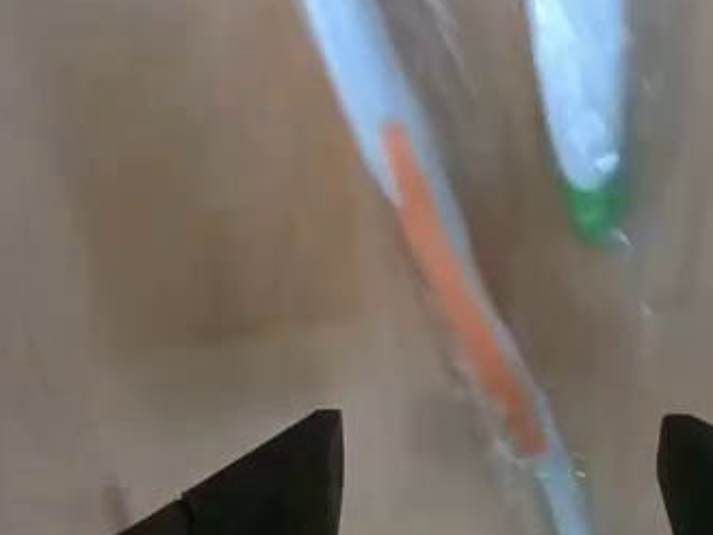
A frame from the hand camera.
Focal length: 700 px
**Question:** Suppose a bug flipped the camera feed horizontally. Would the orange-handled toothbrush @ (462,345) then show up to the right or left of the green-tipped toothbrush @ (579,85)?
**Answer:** right

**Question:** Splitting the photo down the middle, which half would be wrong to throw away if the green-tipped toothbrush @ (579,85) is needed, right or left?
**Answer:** right

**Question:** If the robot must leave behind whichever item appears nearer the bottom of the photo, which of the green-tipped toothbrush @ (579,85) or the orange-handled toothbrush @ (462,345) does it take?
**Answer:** the green-tipped toothbrush

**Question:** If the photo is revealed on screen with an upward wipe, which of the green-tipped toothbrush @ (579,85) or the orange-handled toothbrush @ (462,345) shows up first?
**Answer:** the orange-handled toothbrush

